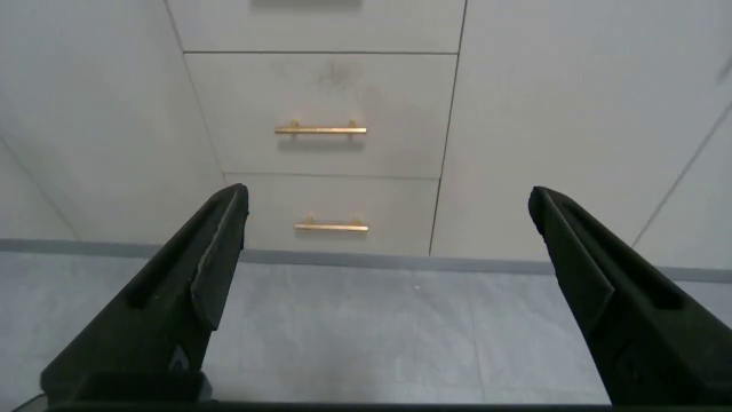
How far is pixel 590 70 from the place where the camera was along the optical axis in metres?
0.585

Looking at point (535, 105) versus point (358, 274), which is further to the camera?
point (358, 274)

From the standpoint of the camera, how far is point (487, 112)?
64.7 centimetres

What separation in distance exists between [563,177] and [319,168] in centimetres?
49.2

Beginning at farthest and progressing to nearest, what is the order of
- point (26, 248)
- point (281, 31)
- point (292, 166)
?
1. point (26, 248)
2. point (292, 166)
3. point (281, 31)

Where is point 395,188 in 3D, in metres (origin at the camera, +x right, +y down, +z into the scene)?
(0.065, -0.037, 0.775)

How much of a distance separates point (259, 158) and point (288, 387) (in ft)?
1.559

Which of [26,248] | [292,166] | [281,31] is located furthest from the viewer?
[26,248]

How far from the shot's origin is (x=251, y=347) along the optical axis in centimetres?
81.3

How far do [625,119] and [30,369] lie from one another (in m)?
1.284

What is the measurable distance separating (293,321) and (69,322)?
53.5 centimetres

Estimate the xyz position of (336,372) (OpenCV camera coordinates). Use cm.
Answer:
(-5.7, 35.3, 79.0)

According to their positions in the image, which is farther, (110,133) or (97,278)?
(97,278)

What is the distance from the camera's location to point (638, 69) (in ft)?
1.904

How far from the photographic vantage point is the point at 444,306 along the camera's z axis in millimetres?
857

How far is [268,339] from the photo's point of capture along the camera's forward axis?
824 millimetres

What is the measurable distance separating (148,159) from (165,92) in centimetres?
18.0

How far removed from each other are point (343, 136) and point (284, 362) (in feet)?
1.625

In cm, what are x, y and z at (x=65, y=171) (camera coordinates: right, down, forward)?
(-63.6, -7.6, 79.0)

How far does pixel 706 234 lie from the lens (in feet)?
2.751

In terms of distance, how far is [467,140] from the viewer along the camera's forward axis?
2.257ft

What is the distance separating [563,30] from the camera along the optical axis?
54.2 cm
